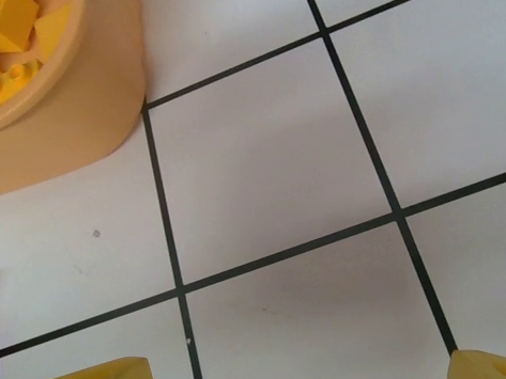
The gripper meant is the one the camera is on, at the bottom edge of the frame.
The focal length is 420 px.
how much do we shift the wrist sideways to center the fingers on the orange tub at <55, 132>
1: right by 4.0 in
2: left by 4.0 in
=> 2
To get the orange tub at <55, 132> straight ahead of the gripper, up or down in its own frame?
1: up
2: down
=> 1
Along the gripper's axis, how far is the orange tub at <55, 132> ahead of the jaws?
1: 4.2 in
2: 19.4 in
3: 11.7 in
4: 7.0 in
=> 1
